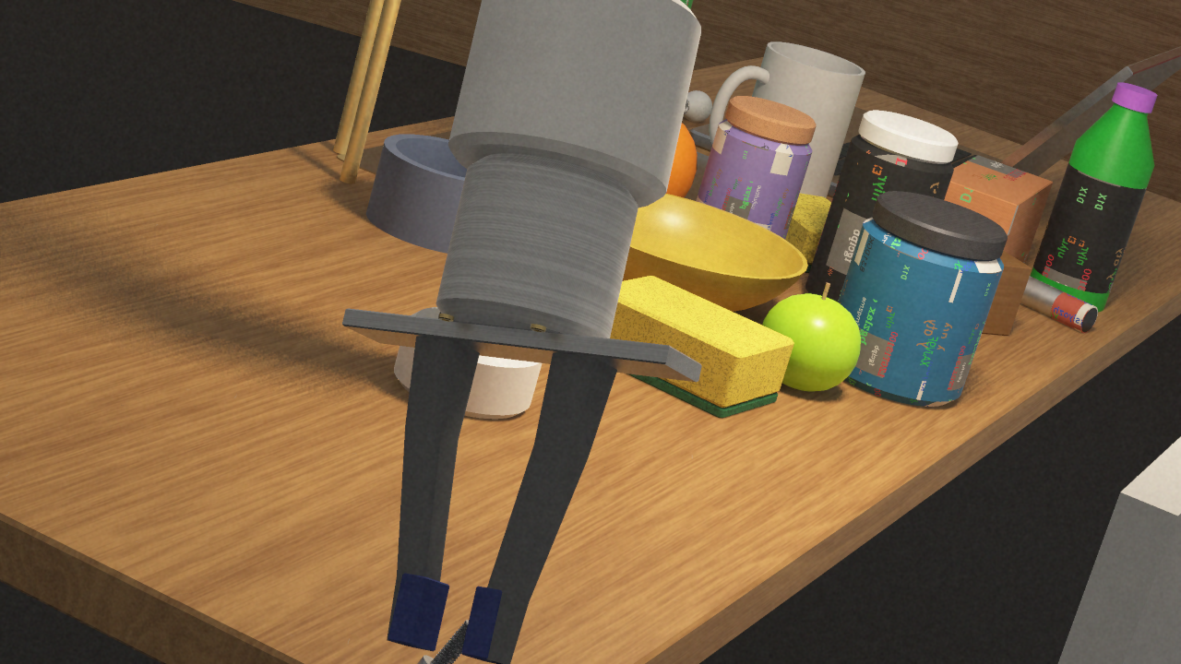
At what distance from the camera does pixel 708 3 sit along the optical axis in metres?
4.825

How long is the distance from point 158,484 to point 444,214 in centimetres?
46.9

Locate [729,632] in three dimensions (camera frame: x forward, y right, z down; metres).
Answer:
(1.185, 0.065, 0.141)

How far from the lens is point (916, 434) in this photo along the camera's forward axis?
4.836 ft

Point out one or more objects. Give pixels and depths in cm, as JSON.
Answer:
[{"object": "bolt", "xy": [449, 648], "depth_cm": 77.9}]

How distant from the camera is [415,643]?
2.564ft

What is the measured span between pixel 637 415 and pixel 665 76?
1.954 ft

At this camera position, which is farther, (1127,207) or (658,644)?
(1127,207)

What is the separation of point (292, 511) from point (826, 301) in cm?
45.7

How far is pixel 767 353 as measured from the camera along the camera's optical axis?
4.663 ft

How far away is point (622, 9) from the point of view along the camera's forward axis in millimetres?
783

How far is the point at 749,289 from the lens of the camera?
1541mm

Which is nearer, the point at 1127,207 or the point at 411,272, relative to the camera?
the point at 411,272

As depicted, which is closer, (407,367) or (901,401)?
(407,367)

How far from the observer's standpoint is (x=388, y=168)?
5.133 feet

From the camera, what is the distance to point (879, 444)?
4.719 ft

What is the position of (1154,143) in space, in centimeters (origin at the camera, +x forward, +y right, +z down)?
(484.1, 108.6, -36.3)

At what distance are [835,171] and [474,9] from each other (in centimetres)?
292.7
